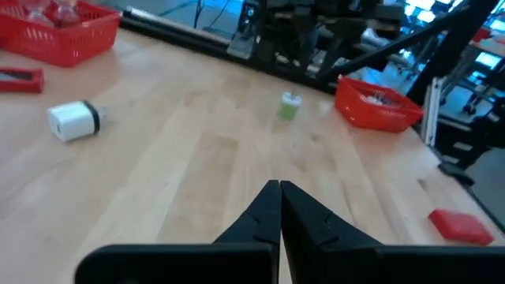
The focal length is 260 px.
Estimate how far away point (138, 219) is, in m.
0.205
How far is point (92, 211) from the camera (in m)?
0.200
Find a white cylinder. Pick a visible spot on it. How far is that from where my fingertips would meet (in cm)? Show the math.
Where the fingertips would meet: pixel (278, 189), depth ≈ 11.0 cm
White cylinder: pixel (75, 121), depth ≈ 23.9 cm
Forward = object depth − fingertip depth = 23.9 − 11.0 = 12.9 cm
Right of the fingertips ≈ -17.9 cm
Down from the fingertips ≈ -4.1 cm
Straight-line distance = √(forward² + right² + down²) = √(12.9² + (-17.9)² + (-4.1)²) = 22.4 cm
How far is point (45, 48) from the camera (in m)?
0.333
